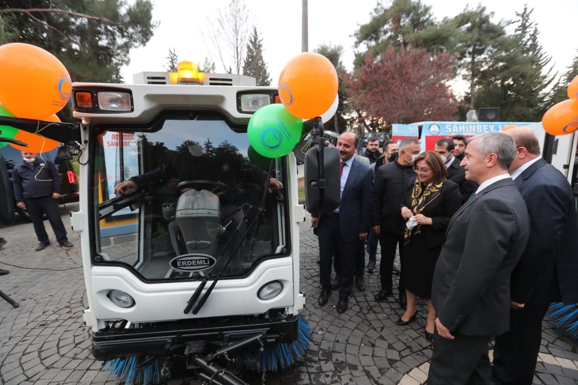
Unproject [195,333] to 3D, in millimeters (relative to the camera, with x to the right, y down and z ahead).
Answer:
(-685, 1032, 1968)

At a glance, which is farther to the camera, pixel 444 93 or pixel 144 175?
pixel 444 93

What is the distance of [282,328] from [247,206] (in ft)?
3.28

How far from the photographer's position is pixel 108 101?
1828mm

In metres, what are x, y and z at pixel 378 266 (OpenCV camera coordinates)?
(1.56, 1.30, 4.73)

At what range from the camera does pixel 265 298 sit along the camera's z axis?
2.15 meters

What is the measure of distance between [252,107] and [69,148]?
1.29 metres

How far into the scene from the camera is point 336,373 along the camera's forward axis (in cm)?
247

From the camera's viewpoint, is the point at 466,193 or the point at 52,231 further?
the point at 52,231

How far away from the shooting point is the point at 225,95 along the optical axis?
192 cm

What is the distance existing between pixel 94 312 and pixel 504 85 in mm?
35761

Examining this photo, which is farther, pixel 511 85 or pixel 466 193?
pixel 511 85

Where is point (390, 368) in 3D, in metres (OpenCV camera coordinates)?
(0.95, 1.65, 2.52)

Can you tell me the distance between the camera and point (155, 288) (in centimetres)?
199

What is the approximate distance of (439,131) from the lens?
10.3 m

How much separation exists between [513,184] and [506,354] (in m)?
1.46

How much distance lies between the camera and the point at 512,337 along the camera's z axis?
6.87ft

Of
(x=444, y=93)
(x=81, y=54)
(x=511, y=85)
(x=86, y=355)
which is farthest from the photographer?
(x=511, y=85)

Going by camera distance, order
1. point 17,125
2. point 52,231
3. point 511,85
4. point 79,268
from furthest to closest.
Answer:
point 511,85 → point 52,231 → point 79,268 → point 17,125

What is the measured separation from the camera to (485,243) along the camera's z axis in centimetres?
150

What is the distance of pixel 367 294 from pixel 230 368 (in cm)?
234

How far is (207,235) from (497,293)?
204cm

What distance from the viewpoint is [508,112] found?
27.2 metres
